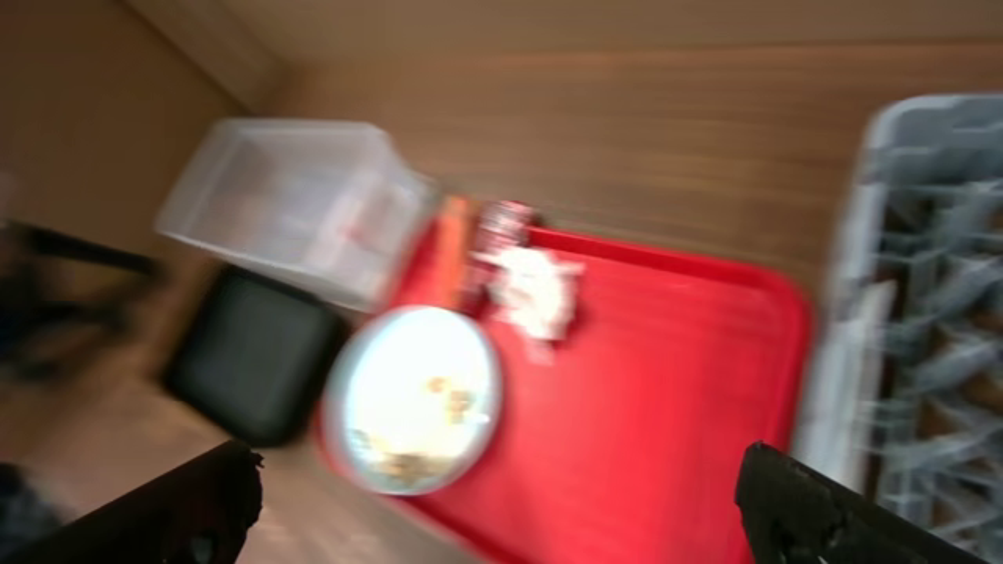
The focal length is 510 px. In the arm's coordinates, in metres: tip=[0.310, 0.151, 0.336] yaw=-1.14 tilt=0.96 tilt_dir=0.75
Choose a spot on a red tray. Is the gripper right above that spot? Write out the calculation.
Red tray: pixel (597, 484)
Going straight down, the gripper lands at: (686, 516)
Error right in the image ≈ -0.066 m
Error up in the image ≈ 0.024 m
Image right, in the arm's axes = (cos(yaw), sin(yaw)) = (cos(-1.14), sin(-1.14)) = (0.418, -0.909)
Image up, in the arm's axes = (-sin(yaw), cos(yaw)) = (0.909, 0.418)
Move = error right × image right + error up × image up = -0.066 × (0.418, -0.909) + 0.024 × (0.909, 0.418) = (-0.006, 0.070) m
Target = tip + move = (0.310, 0.151) + (-0.006, 0.070) = (0.304, 0.221) m
Length of the move = √((-0.006)² + 0.070²) = 0.070 m
Lined up (within 0.02 m)? 0.070 ≥ 0.02, so no
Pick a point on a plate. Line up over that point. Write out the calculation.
Plate: pixel (419, 357)
Going straight down, the gripper lands at: (686, 516)
Error right in the image ≈ -0.244 m
Error up in the image ≈ 0.152 m
Image right, in the arm's axes = (cos(yaw), sin(yaw)) = (cos(-1.14), sin(-1.14)) = (0.418, -0.909)
Image up, in the arm's axes = (-sin(yaw), cos(yaw)) = (0.909, 0.418)
Move = error right × image right + error up × image up = -0.244 × (0.418, -0.909) + 0.152 × (0.909, 0.418) = (0.036, 0.285) m
Target = tip + move = (0.310, 0.151) + (0.036, 0.285) = (0.346, 0.436) m
Length of the move = √(0.036² + 0.285²) = 0.287 m
Lined up already (within 0.02 m)? 0.287 ≥ 0.02, so no
